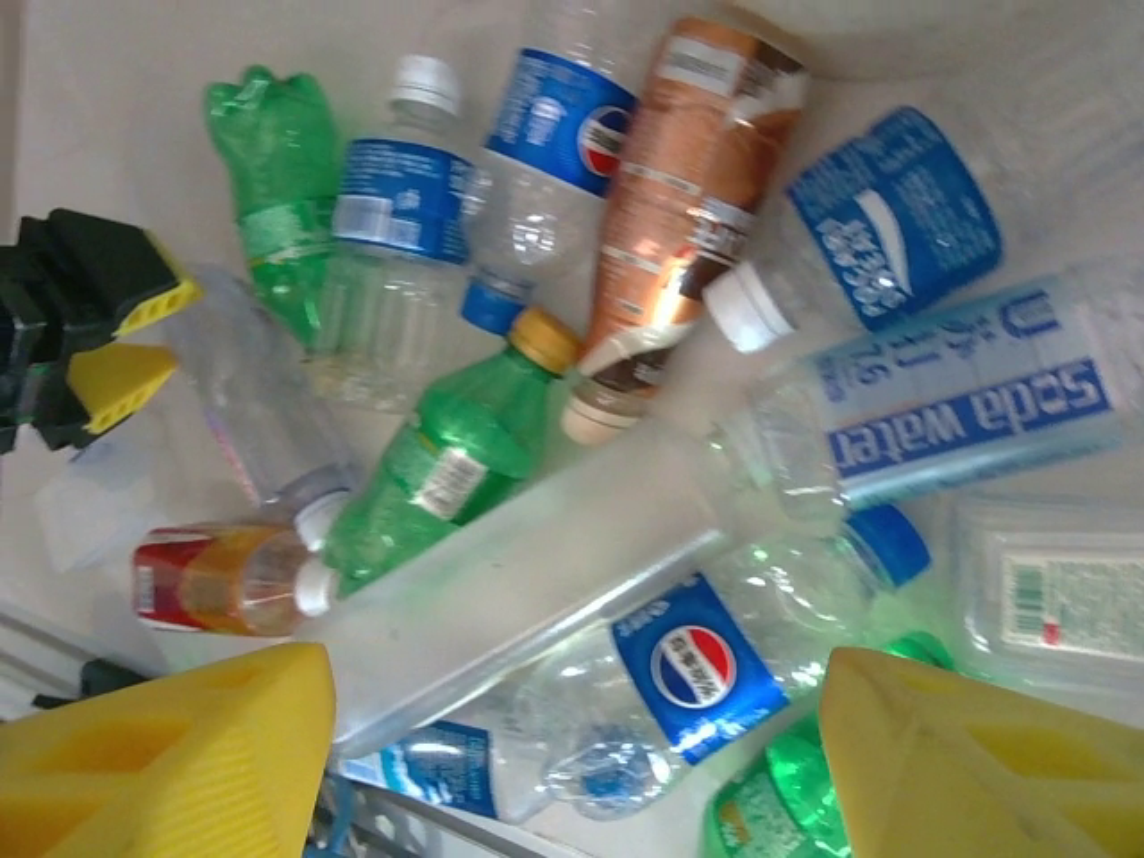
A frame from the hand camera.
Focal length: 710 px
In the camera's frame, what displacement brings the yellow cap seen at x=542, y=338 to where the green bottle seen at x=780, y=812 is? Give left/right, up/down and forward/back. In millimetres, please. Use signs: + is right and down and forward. (83, 169, -63)
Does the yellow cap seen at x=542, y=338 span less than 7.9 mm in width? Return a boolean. false
